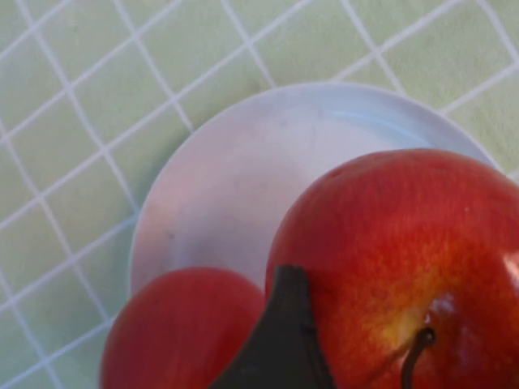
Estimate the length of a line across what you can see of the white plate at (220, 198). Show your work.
Real span ≈ 16.5 cm
Opposite edges: (132, 253), (427, 108)
Span in pixels = √((427 − 132)² + (253 − 108)²) = 329 px
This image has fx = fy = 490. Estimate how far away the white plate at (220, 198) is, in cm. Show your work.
Distance = focal length × real span / span in pixels = 490 × 16.5 / 329 = 24.6 cm
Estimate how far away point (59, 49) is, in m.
0.276
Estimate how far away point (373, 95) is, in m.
0.225
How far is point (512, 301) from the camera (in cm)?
10.8
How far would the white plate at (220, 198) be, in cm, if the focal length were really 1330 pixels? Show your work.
Distance = focal length × real span / span in pixels = 1330 × 16.5 / 329 = 66.7 cm
